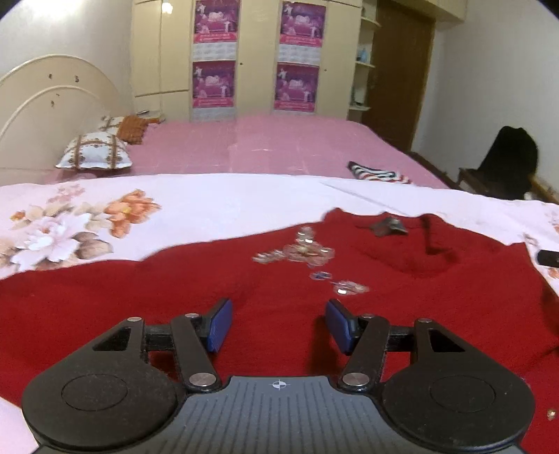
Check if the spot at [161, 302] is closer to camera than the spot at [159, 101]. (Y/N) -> Y
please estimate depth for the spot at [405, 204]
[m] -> ~0.32 m
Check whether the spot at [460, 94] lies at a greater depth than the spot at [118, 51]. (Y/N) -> Y
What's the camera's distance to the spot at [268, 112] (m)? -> ~2.20 m
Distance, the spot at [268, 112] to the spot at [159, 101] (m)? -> ~1.03 m
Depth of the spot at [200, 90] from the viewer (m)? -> ~1.98 m
